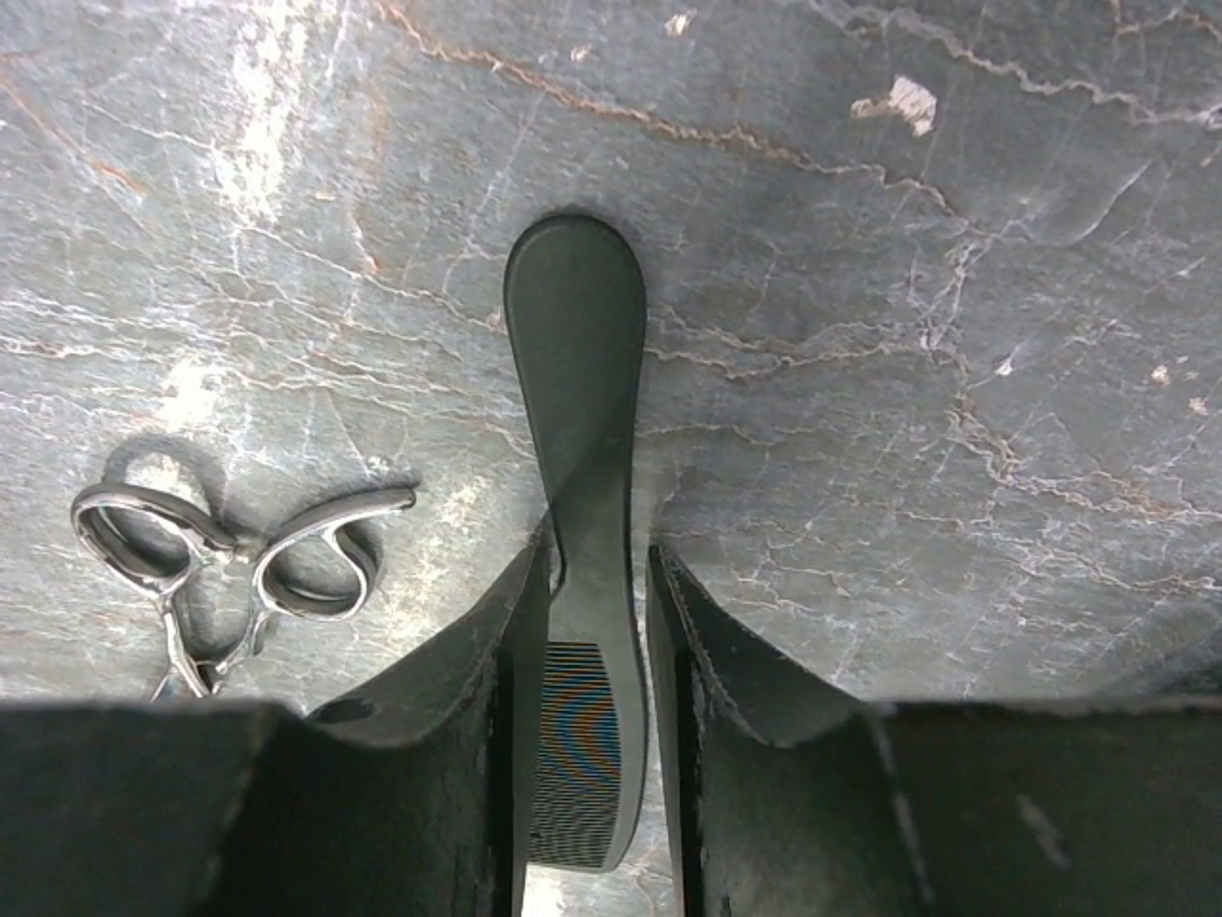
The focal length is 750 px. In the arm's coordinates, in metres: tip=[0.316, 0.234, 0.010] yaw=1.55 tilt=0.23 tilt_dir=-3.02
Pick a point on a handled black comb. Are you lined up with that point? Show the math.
Handled black comb: pixel (575, 287)
Spot straight below the gripper: (597, 564)
Error right in the picture ≈ -0.002 m
Error up in the picture ≈ 0.060 m
Picture right, in the arm's axes = (cos(yaw), sin(yaw)) = (cos(1.55), sin(1.55)) = (0.021, 1.000)
Picture up, in the arm's axes = (-sin(yaw), cos(yaw)) = (-1.000, 0.021)
Move = error right · picture right + error up · picture up = -0.002 · (0.021, 1.000) + 0.060 · (-1.000, 0.021) = (-0.060, -0.001) m
New position = tip + move = (0.316, 0.234) + (-0.060, -0.001) = (0.256, 0.233) m
Distance to move = √((-0.060)² + (-0.001)²) = 0.060 m
Lined up (within 0.02 m)? 0.060 ≥ 0.02, so no
